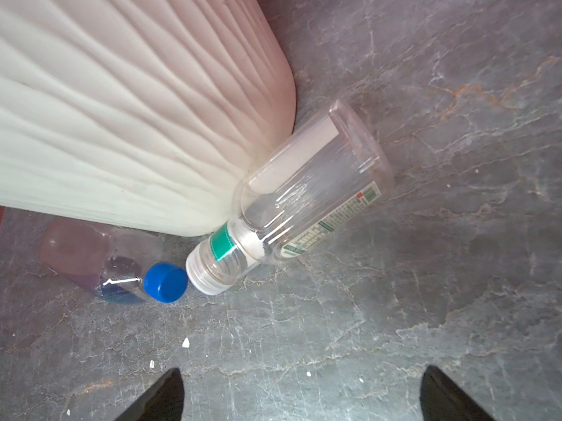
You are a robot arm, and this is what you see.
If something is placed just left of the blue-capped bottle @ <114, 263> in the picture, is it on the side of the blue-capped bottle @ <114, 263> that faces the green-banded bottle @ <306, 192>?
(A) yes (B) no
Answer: B
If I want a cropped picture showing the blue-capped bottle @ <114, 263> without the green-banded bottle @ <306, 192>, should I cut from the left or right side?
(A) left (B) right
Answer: B
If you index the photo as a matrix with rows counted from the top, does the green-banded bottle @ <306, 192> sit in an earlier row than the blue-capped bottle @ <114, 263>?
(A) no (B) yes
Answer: B
